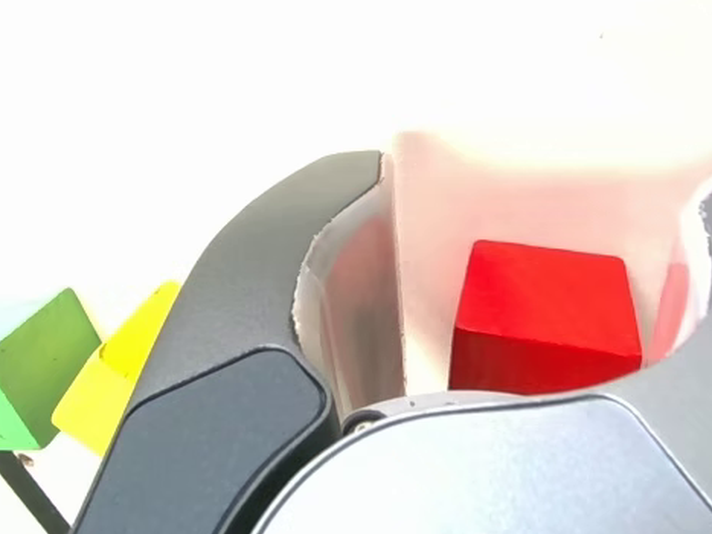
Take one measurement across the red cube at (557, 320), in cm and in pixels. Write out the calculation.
Real span ≈ 4.0 cm
Endpoints: (457, 313), (638, 327)
Apparent span = sqrt((638 - 457)^2 + (327 - 313)^2) = 182 px
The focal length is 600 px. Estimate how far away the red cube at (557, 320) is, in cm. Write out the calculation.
Distance from the camera = focal length * real span / apparent span = 600 * 4.0 / 182 = 13.2 cm
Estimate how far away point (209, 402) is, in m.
0.068
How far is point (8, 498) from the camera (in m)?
0.294
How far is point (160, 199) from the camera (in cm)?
18.6
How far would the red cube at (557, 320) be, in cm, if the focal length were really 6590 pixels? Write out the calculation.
Distance from the camera = focal length * real span / apparent span = 6590 * 4.0 / 182 = 144.8 cm
